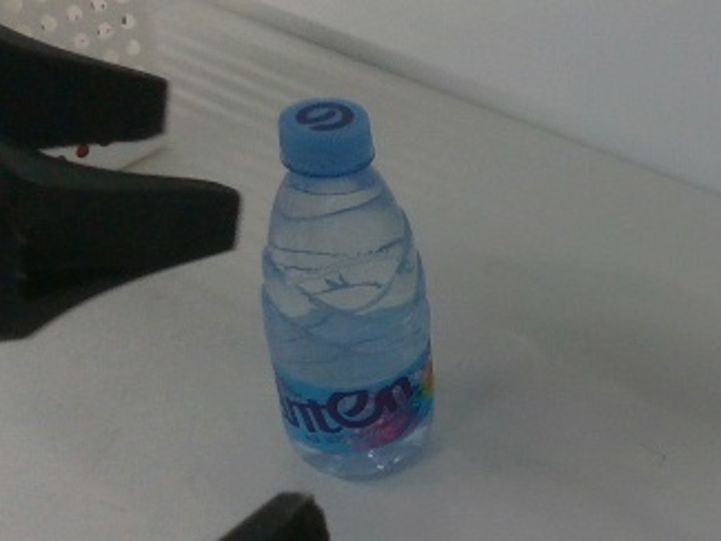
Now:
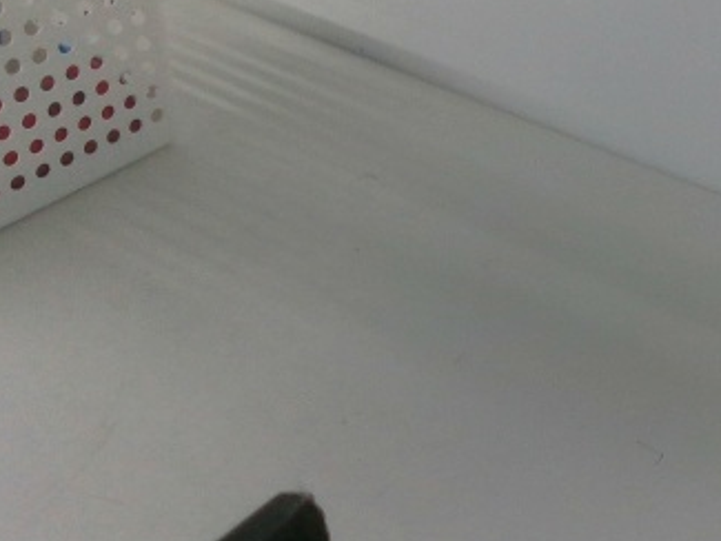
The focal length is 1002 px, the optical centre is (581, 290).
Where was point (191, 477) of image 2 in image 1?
[185, 483]
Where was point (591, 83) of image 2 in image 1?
[586, 84]
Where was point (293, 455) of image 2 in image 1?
[288, 460]
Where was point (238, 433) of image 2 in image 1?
[232, 438]
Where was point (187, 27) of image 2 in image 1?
[179, 32]
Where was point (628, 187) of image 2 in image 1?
[624, 188]
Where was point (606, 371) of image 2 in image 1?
[604, 372]
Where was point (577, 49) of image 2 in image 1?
[572, 50]
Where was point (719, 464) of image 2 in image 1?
[719, 465]
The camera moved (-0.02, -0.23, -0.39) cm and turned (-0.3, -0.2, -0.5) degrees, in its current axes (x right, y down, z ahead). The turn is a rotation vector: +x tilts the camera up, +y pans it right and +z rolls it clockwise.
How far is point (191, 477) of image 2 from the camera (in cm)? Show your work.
In image 1: (185, 483)
Lens distortion: small
With the camera's turn undone = (185, 483) rotated by (0.3, 0.2, 0.5) degrees = (188, 474)
Shift in x = 188 - 191 = -3 px, too small to triangulate
Depth ≈ 44.0 cm
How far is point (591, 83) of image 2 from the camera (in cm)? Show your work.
In image 1: (586, 84)
Lens distortion: small
With the camera's turn undone = (586, 84) rotated by (0.3, 0.2, 0.5) degrees = (591, 79)
Shift in y = 79 - 83 = -4 px, too small to triangulate
Depth ≈ 66.2 cm
